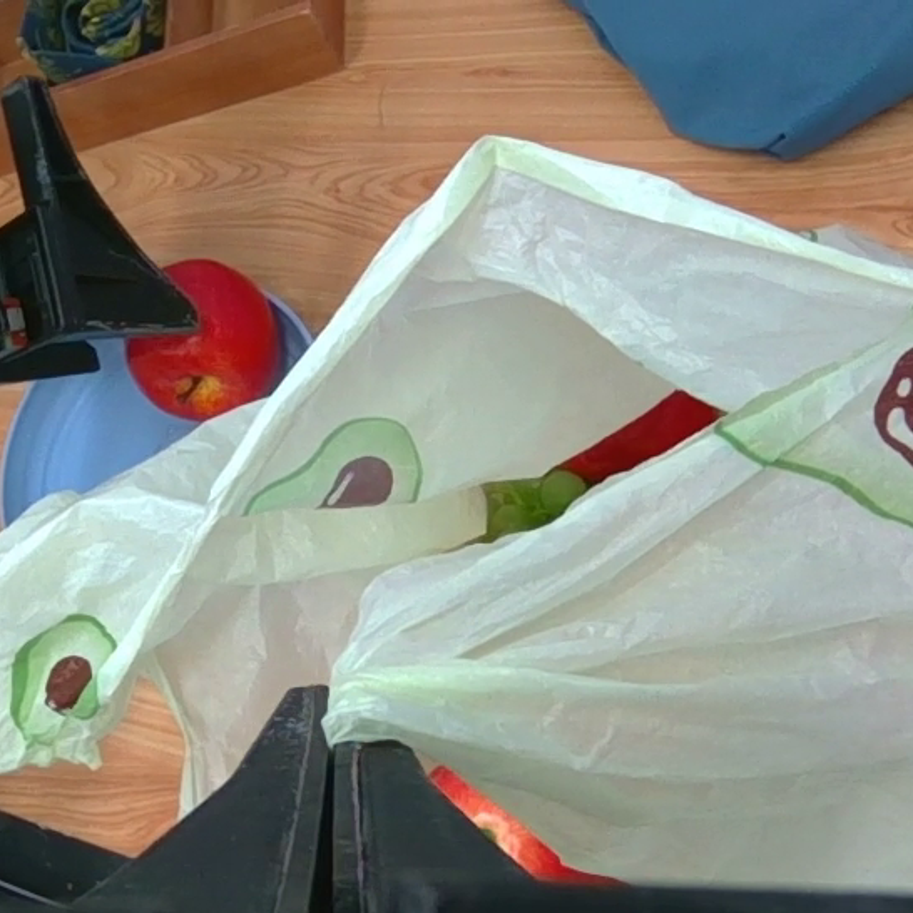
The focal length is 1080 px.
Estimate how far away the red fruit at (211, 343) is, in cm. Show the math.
True span ≈ 7.4 cm
Edges: (175, 414), (245, 277)
Span in the image = √((245 - 175)² + (414 - 277)²) = 154 px
Depth = focal length · true span / span in the image = 1080 · 7.4 / 154 = 51.9 cm
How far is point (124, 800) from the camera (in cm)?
54.5
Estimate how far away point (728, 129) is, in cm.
48.7
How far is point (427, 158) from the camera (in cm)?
57.0
